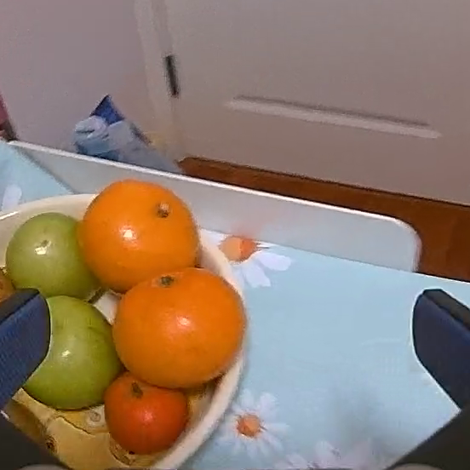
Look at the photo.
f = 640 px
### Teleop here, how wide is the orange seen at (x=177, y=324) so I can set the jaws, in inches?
I'd put it at 2.2 inches.

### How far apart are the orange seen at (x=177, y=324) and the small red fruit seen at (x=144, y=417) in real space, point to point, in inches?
That's roughly 1.8 inches.

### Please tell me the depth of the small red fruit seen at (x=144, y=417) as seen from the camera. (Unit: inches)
Approximately 10.0 inches.

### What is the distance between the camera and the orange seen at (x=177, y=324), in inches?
Close to 9.8 inches.

